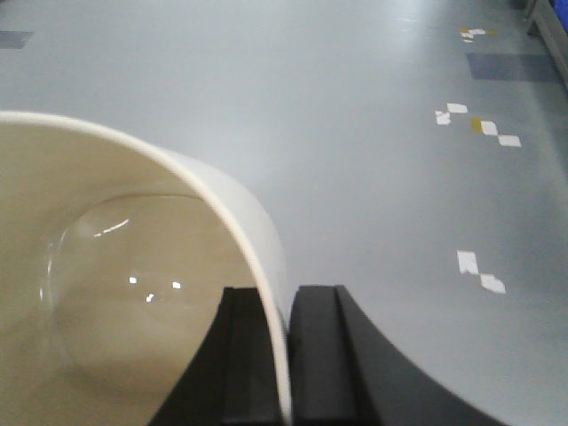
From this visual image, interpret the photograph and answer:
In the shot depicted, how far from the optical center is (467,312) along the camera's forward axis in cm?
114.0

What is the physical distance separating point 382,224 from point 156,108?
89.7 centimetres

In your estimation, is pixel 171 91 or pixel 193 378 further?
pixel 171 91

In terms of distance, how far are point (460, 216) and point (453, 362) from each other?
45.6cm

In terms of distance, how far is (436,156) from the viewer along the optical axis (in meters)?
1.498

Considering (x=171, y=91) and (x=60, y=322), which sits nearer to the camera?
(x=60, y=322)

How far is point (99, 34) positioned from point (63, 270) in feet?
5.251

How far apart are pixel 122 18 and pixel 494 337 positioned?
5.142ft

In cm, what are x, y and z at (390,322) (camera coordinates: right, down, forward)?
(27.4, 31.9, 112.7)

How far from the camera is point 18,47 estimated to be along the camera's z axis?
153.3 centimetres

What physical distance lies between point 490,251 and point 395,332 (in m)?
0.384

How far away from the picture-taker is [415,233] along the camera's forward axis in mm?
1309

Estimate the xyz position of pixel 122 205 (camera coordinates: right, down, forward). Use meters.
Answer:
(-0.068, 0.003, 0.187)

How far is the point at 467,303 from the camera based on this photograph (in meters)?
1.156

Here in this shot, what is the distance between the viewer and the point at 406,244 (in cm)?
128.6

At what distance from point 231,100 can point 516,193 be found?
108.3 centimetres

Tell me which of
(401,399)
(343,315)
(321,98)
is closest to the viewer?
(401,399)

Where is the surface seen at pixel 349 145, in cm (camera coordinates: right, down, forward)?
(23.4, -19.0, 156.7)

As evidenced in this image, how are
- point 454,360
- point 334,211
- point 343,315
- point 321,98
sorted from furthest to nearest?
point 321,98 → point 334,211 → point 454,360 → point 343,315

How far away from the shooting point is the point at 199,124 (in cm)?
168.5

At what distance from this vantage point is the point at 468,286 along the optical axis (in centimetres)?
118.7

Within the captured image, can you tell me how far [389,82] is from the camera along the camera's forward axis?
1792mm

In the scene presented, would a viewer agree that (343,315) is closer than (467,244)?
Yes
